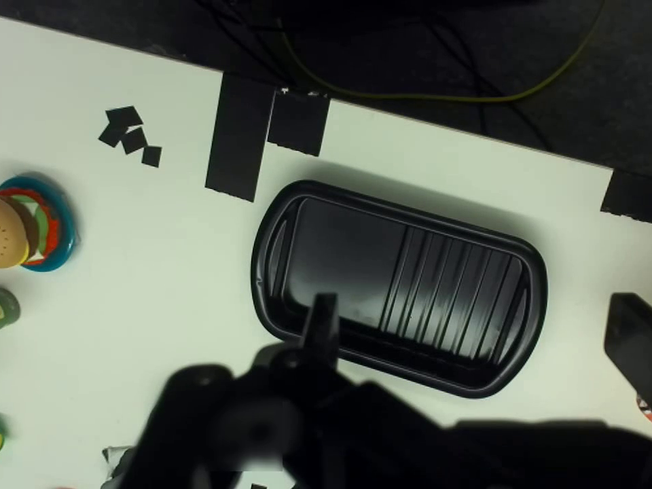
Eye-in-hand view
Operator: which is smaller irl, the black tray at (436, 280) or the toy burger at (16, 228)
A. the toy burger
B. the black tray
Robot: A.
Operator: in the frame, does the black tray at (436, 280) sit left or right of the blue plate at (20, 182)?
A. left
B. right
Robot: B.
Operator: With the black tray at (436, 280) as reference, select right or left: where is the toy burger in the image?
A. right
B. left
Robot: B.
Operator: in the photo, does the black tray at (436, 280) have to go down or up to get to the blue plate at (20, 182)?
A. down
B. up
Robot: B.
